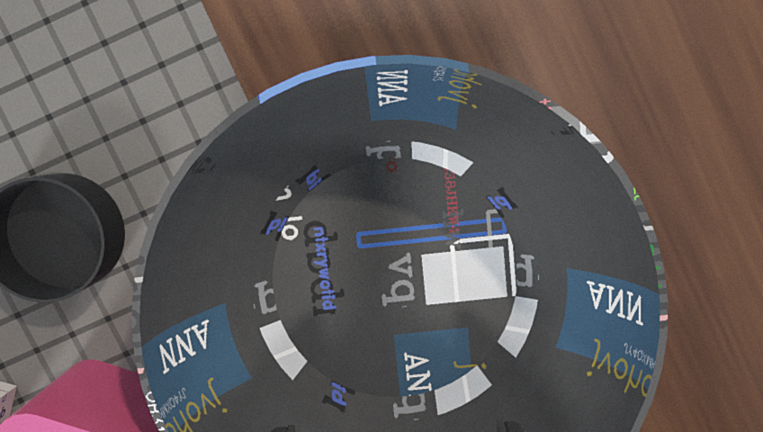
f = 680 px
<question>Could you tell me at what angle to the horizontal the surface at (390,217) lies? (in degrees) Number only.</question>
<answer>0</answer>
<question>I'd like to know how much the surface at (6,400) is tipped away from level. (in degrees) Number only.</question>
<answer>90</answer>
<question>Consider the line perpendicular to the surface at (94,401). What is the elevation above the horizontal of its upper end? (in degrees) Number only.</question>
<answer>0</answer>
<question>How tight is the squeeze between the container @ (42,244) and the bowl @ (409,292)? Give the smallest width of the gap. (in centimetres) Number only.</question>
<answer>3.4</answer>
